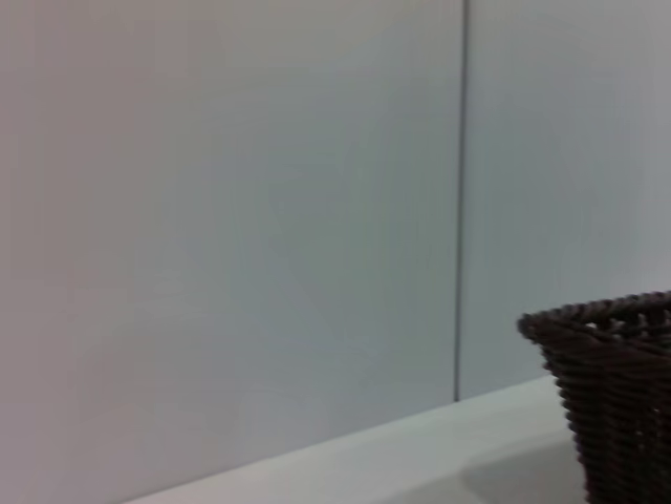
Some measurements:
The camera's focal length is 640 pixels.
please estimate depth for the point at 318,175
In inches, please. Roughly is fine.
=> around 17in
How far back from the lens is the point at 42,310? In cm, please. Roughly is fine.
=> around 37cm
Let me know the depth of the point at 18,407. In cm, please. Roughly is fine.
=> around 37cm
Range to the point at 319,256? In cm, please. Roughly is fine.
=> around 46cm
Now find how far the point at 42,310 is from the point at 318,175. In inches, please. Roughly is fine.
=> around 8in
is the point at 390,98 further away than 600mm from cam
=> no
